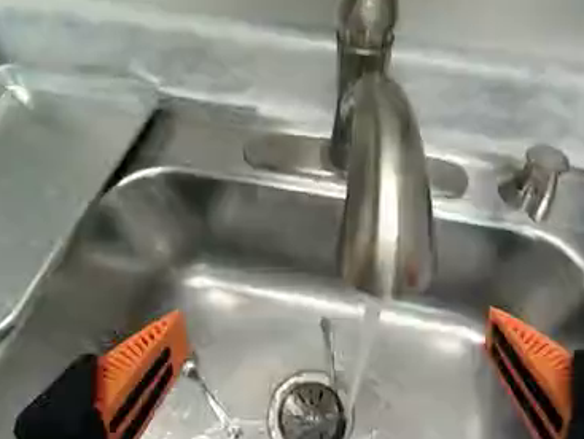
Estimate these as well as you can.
the depth at pixel (x=296, y=2) in inches?
=> 16.4
distance from the metal tray located at (x=2, y=201) to the faucet located at (x=390, y=193) in inches?
=> 17.7
how far apart pixel (x=277, y=94) and pixel (x=492, y=204)
Give it in inches.
=> 11.4
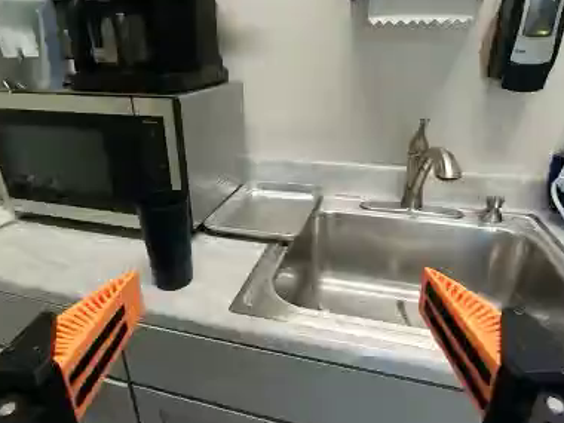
the depth at the black cup located at (x=168, y=247) in inches?
=> 24.1
distance from the black cup located at (x=168, y=247) to pixel (x=247, y=204) in inches?
=> 16.1
how far apart the tray located at (x=264, y=212) and pixel (x=76, y=37)
Give it in inches.
=> 23.2
